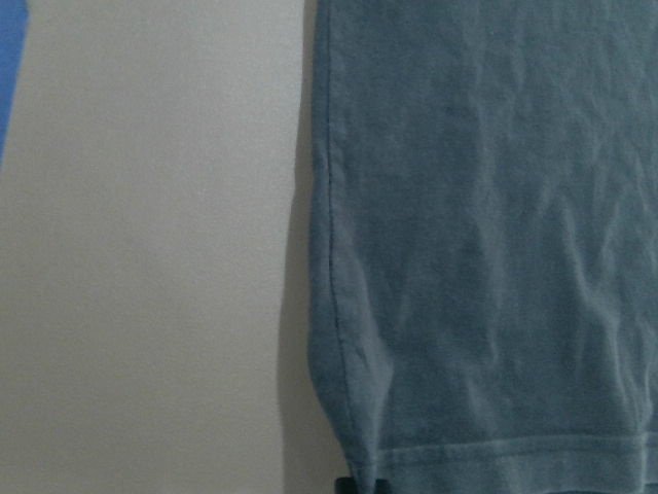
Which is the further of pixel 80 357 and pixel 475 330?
pixel 475 330

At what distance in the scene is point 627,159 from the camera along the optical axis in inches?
8.95

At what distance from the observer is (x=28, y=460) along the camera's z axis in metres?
0.13

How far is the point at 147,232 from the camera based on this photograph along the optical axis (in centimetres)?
14.7

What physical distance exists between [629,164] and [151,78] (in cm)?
21.4

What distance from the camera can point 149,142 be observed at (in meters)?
0.15

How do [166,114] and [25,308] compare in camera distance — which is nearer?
[25,308]

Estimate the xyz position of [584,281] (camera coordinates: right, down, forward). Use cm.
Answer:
(11.0, 1.4, 20.6)

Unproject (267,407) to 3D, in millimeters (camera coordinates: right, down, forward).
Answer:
(-20, 50, 154)

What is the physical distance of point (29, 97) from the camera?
0.14 metres

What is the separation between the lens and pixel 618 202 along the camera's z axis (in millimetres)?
221

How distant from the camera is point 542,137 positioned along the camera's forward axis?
0.21 m

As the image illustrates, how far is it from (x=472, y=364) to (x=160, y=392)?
0.367 ft

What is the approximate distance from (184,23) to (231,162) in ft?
0.16

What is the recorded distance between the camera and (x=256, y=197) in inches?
6.36

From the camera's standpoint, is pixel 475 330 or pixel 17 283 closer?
pixel 17 283

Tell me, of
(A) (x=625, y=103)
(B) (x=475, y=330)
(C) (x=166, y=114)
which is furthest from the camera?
(A) (x=625, y=103)

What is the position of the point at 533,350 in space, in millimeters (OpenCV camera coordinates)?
(82, 41, 194)

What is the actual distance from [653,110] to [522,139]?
89 mm

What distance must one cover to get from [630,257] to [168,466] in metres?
0.21

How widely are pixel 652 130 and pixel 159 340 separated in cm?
24.7

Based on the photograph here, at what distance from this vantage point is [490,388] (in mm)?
184

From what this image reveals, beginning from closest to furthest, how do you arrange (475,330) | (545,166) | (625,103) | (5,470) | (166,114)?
(5,470)
(166,114)
(475,330)
(545,166)
(625,103)
